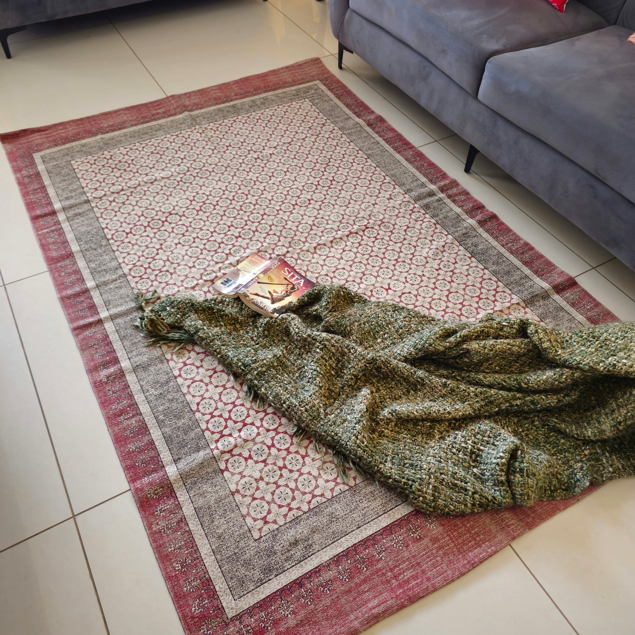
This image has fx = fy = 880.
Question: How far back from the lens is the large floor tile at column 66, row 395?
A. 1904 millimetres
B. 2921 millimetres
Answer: A.

